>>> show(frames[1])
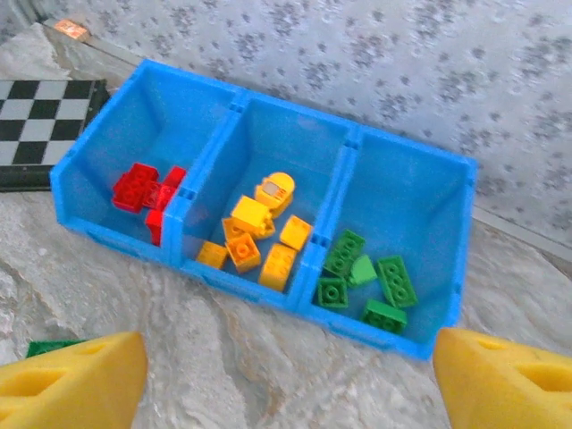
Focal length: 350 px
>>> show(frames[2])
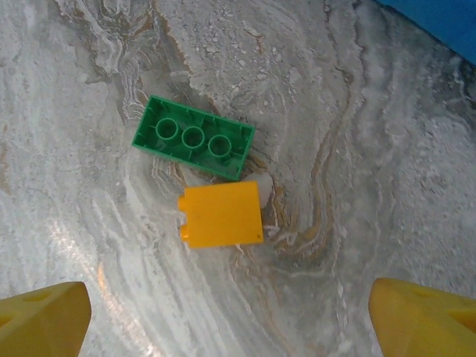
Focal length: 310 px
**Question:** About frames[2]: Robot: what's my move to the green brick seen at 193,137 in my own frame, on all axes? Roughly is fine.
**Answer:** left 2 cm, up 2 cm, forward 11 cm

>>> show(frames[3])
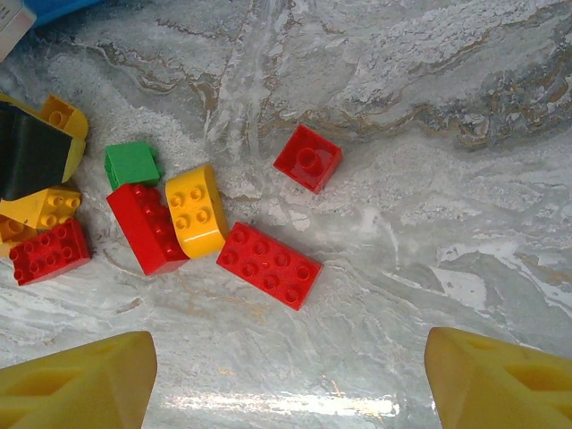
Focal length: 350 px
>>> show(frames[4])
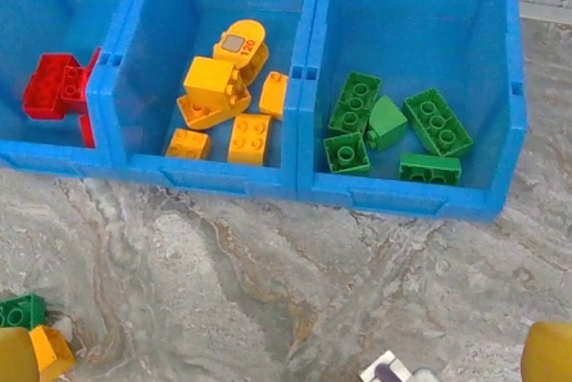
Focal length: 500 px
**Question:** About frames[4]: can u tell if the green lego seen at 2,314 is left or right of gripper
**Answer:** left

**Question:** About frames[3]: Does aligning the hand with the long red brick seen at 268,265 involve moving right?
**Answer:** no

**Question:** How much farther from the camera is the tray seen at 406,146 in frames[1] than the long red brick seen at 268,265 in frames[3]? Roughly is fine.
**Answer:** 20 cm

